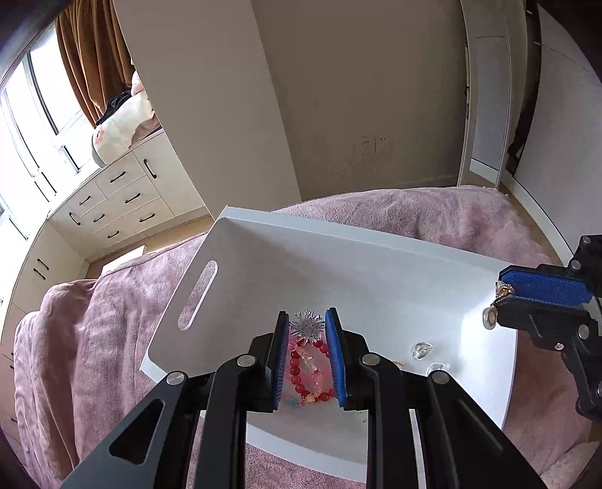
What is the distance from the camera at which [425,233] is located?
0.29 metres

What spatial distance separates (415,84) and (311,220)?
3.038 ft

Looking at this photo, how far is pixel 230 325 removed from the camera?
260 mm

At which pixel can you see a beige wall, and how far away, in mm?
(358, 94), 684 mm

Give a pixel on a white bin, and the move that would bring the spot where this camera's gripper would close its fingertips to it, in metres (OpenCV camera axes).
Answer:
(361, 259), offset (0.051, -0.035, 0.068)

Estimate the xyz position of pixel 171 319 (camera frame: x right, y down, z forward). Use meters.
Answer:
(-0.121, 0.055, 0.182)

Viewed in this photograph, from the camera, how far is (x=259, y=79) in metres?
0.52

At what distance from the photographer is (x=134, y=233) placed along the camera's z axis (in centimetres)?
123.6

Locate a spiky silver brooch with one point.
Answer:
(307,326)

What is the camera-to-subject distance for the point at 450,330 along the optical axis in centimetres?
21.0

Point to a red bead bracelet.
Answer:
(301,378)

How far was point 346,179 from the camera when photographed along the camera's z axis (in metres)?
1.00

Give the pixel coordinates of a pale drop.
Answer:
[489,318]

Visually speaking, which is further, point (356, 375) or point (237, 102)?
point (237, 102)

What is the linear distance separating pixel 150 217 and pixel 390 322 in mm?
1454

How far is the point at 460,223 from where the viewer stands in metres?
0.28

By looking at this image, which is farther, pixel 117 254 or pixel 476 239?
pixel 117 254

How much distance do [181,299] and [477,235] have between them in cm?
37.7

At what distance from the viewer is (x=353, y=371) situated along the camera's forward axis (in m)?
0.07

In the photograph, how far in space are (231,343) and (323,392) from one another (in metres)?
0.12

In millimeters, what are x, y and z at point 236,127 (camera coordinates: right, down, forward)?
(-214, -423, 631)

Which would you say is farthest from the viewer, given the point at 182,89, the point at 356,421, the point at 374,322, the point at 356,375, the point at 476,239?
the point at 182,89
